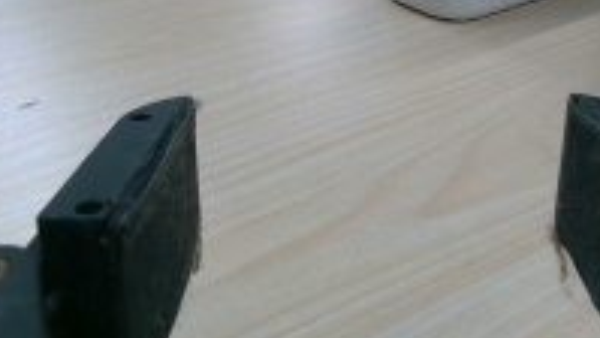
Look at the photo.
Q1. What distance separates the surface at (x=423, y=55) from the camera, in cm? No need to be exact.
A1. Depth: 30cm.

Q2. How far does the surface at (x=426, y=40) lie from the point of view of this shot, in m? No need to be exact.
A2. I'd estimate 0.32m.

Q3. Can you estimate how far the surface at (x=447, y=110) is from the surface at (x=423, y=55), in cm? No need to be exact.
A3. roughly 5cm

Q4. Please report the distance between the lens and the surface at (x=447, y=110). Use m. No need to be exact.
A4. Approximately 0.26m.

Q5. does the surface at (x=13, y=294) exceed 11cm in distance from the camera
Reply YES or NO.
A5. NO

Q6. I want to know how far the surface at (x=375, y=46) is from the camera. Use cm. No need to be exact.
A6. The camera is 32cm from the surface at (x=375, y=46).

